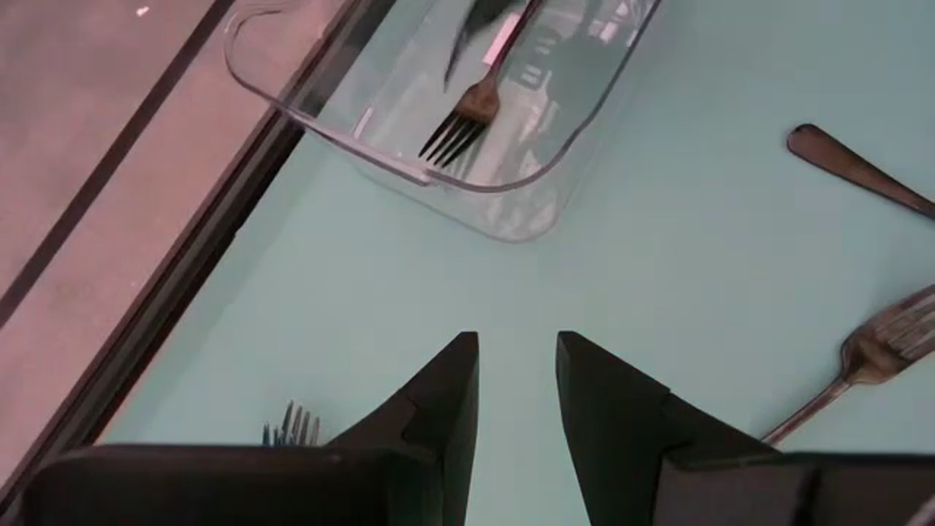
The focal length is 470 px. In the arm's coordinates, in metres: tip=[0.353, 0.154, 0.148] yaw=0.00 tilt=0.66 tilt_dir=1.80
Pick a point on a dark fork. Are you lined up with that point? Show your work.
Dark fork: at (455, 132)
Going straight down, the gripper lands at: (543, 384)
Error right in the image ≈ -0.047 m
Error up in the image ≈ 0.154 m
Image right, in the arm's axes = (cos(yaw), sin(yaw)) = (cos(0.00), sin(0.00)) = (1.000, 0.000)
Image up, in the arm's axes = (-sin(yaw), cos(yaw)) = (0.000, 1.000)
Move = error right * image right + error up * image up = -0.047 * (1.000, 0.000) + 0.154 * (0.000, 1.000) = (-0.047, 0.154) m
New position = tip + move = (0.353, 0.154) + (-0.047, 0.154) = (0.306, 0.308) m
Distance to move = sqrt((-0.047)^2 + 0.154^2) = 0.161 m
Lined up (within 0.02 m)? 0.161 >= 0.02, so no
